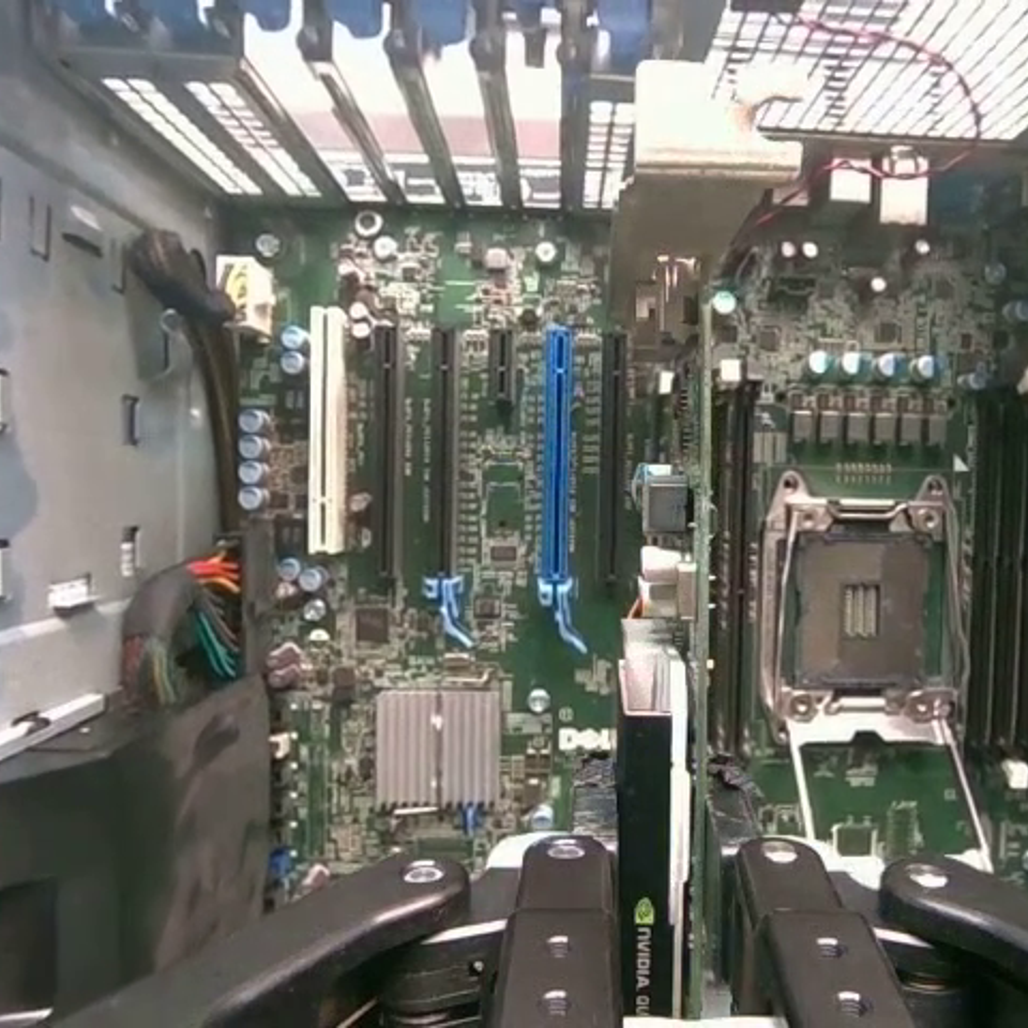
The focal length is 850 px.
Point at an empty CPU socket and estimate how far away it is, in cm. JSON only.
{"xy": [862, 609], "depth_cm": 32.0}
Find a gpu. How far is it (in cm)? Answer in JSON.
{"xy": [654, 857], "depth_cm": 12.2}
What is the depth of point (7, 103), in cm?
18.9
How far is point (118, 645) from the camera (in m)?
0.24
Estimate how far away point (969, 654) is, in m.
0.32
